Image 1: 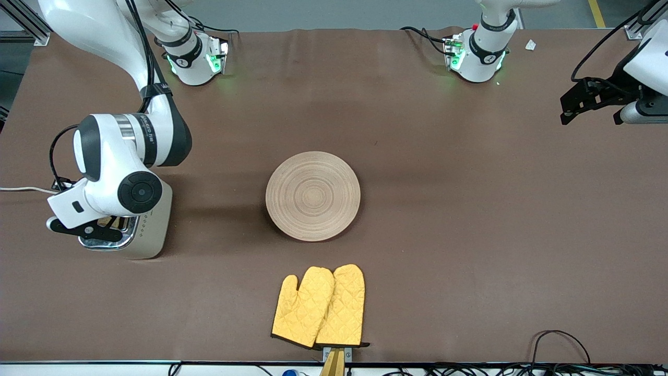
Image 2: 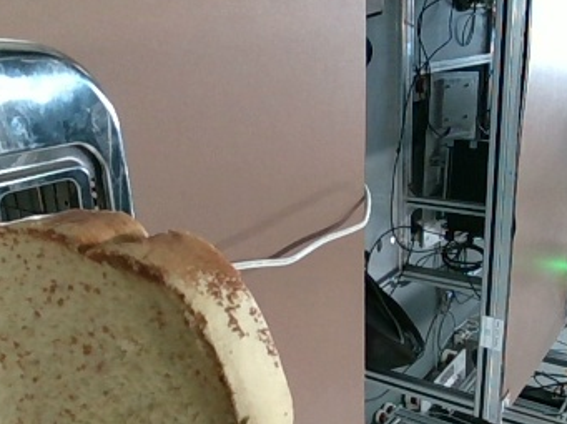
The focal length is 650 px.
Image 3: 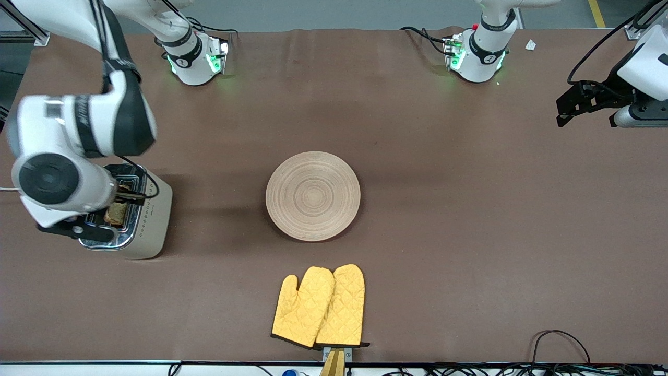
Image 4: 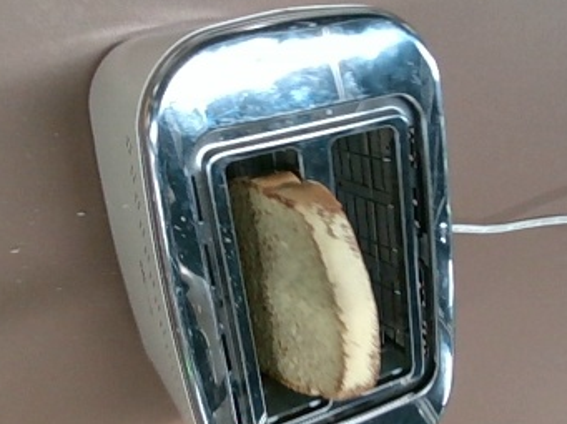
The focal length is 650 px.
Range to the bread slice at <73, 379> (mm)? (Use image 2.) I'd say 175 mm.
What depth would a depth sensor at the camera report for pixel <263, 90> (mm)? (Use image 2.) I'd estimate 646 mm.
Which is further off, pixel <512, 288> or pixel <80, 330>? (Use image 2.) My answer is pixel <512, 288>.
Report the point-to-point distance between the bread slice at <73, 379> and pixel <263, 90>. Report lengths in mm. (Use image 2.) ~501 mm
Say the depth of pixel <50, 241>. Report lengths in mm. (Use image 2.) Depth: 164 mm.
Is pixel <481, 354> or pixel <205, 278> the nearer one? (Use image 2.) Pixel <205, 278> is nearer the lens.
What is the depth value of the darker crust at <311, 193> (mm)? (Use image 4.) The depth is 277 mm.
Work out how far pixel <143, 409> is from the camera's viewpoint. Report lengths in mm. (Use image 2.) It's roughly 164 mm from the lens.
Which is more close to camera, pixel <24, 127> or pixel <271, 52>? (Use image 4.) Going with pixel <271, 52>.
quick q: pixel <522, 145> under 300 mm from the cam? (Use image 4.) no
